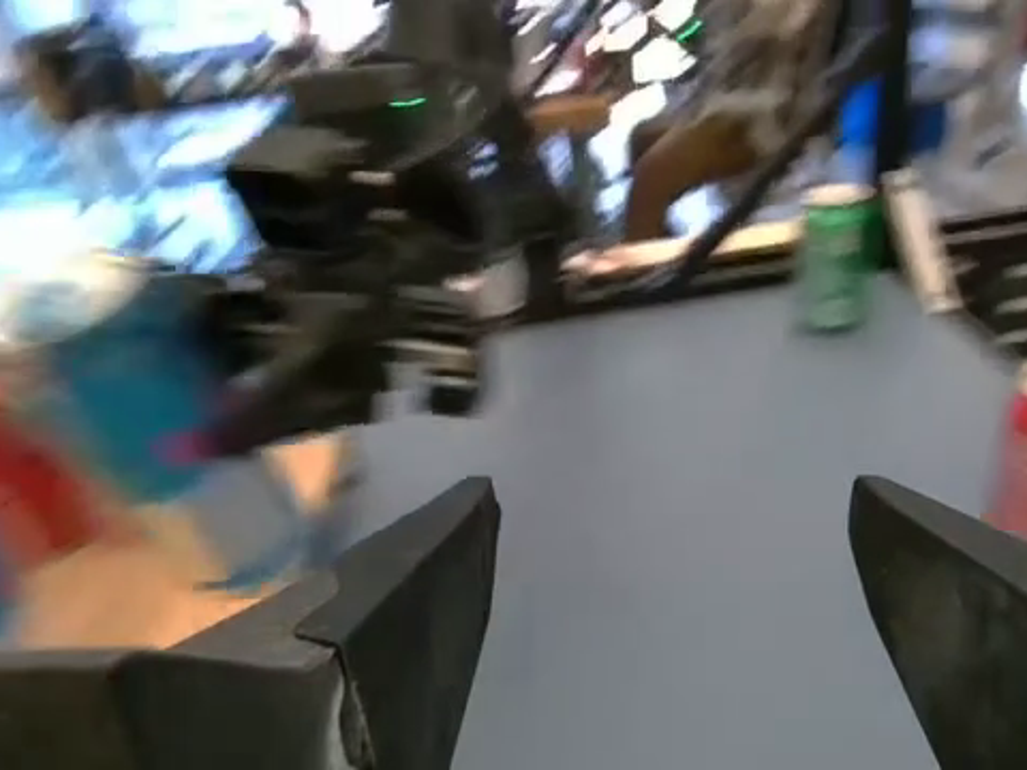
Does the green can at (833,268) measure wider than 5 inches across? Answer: nope
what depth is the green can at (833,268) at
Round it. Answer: 24 inches
